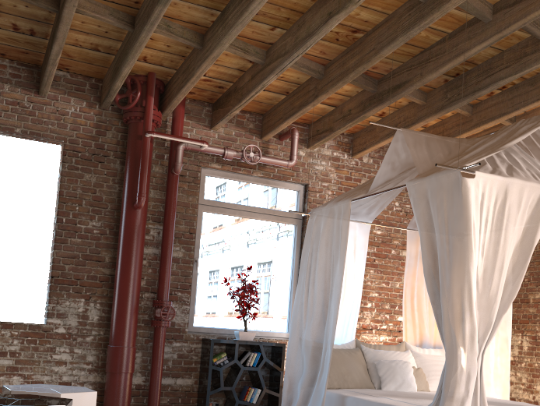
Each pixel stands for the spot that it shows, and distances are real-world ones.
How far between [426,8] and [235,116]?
10.1 ft

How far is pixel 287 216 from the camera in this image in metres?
7.91

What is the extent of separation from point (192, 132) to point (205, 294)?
1.73 meters

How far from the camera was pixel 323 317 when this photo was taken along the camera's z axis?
595 centimetres

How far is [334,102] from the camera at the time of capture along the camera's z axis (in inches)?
291

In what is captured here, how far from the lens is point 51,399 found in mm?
3844

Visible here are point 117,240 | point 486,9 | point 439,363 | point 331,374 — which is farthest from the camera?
point 117,240

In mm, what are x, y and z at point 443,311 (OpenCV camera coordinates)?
(1150, 711, 4444)

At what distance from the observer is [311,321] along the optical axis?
19.7ft

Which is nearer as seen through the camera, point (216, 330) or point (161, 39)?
point (161, 39)

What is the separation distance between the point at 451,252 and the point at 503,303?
20.2 inches

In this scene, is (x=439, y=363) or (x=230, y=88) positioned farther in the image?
(x=230, y=88)

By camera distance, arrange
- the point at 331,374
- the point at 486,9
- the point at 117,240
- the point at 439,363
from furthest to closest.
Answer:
the point at 117,240, the point at 439,363, the point at 331,374, the point at 486,9

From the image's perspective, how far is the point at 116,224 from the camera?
23.1 feet

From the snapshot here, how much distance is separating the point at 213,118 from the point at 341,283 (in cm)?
273

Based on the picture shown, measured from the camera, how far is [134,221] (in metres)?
6.81

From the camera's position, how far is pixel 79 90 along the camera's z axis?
711 cm

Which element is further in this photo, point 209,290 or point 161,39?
point 209,290

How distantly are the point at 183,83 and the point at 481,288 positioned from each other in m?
3.46

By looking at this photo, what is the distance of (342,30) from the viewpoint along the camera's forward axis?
5.88 meters

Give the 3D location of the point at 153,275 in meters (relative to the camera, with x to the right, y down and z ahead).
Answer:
(-1.20, 0.75, 7.12)

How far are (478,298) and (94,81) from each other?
4544mm

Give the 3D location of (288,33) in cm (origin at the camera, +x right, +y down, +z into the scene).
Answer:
(15, -140, 592)
